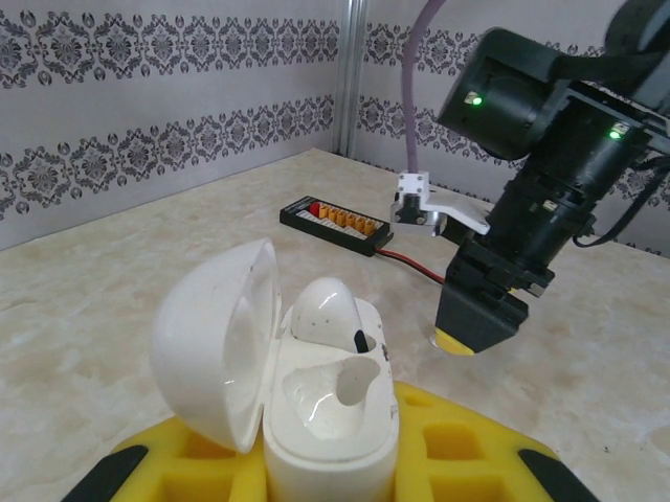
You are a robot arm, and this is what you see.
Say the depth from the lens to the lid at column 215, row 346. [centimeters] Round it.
5 cm
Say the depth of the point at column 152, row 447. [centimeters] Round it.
6 cm
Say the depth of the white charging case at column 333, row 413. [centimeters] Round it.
6 cm
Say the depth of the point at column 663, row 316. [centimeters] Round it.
44 cm
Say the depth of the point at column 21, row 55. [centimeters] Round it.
42 cm
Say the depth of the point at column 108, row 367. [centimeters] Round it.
33 cm
